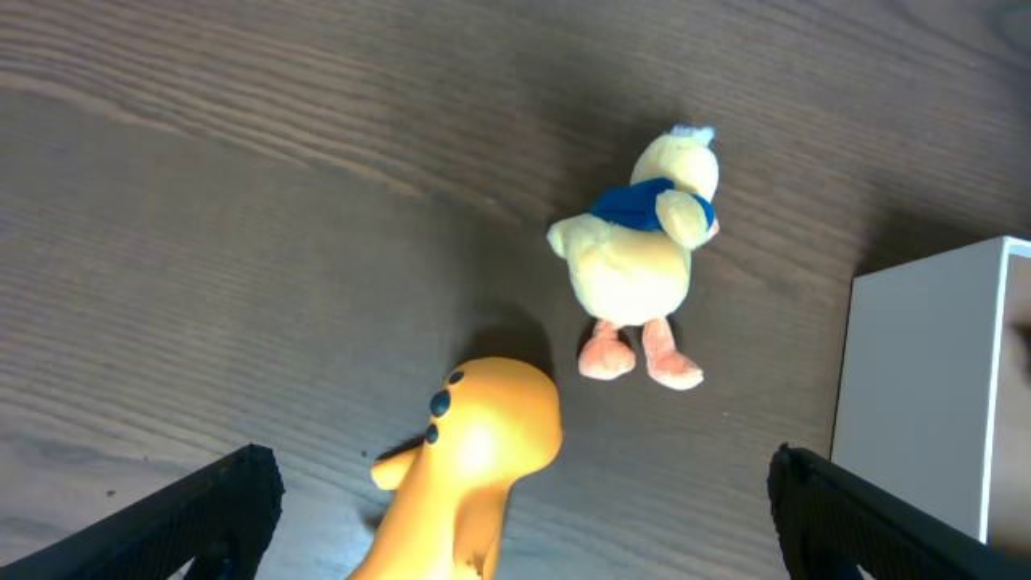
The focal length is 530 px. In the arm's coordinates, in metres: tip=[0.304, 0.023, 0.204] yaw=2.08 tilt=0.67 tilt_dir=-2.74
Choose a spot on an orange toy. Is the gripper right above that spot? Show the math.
Orange toy: pixel (492, 442)
Spot straight below the gripper: (490, 428)
Offset right in the image ≈ 0.001 m
Offset up in the image ≈ -0.006 m
Image right, in the arm's axes = (cos(yaw), sin(yaw)) = (cos(2.08), sin(2.08)) = (-0.487, 0.873)
Image up, in the arm's axes = (-sin(yaw), cos(yaw)) = (-0.873, -0.487)
Move = offset right × image right + offset up × image up = 0.001 × (-0.487, 0.873) + (-0.006) × (-0.873, -0.487) = (0.005, 0.004) m
New position = tip + move = (0.304, 0.023) + (0.005, 0.004) = (0.309, 0.027) m
Distance to move = √(0.005² + 0.004²) = 0.006 m
Lined up (within 0.02 m)? 0.006 < 0.02, so yes
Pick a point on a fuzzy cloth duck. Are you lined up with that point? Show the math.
Fuzzy cloth duck: pixel (624, 244)
Spot straight below the gripper: (490, 428)
Offset right in the image ≈ 0.065 m
Offset up in the image ≈ 0.091 m
Image right, in the arm's axes = (cos(yaw), sin(yaw)) = (cos(2.08), sin(2.08)) = (-0.487, 0.873)
Image up, in the arm's axes = (-sin(yaw), cos(yaw)) = (-0.873, -0.487)
Move = offset right × image right + offset up × image up = 0.065 × (-0.487, 0.873) + 0.091 × (-0.873, -0.487) = (-0.111, 0.012) m
New position = tip + move = (0.304, 0.023) + (-0.111, 0.012) = (0.193, 0.035) m
Distance to move = √((-0.111)² + 0.012²) = 0.112 m
Lined up (within 0.02 m)? 0.112 ≥ 0.02, so no
